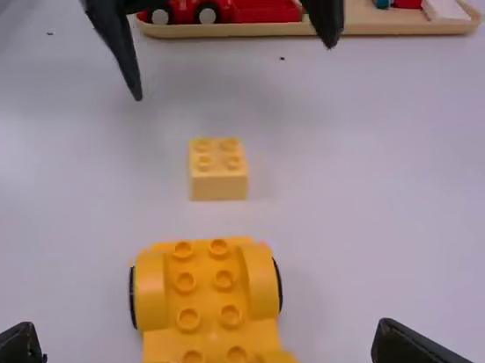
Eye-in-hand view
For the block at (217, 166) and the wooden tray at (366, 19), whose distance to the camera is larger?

the wooden tray

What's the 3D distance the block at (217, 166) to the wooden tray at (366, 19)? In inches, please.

12.8 inches

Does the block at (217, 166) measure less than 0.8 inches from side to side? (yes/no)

no

